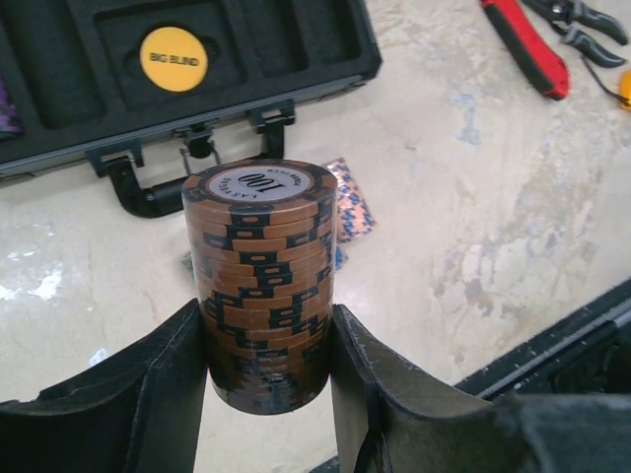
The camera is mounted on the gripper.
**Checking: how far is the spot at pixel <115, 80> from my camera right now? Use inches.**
approximately 11.2 in

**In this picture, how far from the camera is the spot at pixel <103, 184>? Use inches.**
approximately 12.8 in

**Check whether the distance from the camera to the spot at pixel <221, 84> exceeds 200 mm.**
yes

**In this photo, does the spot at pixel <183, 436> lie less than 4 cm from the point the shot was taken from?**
no

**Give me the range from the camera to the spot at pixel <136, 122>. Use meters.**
approximately 0.285 m

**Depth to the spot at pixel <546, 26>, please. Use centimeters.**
approximately 50.8 cm

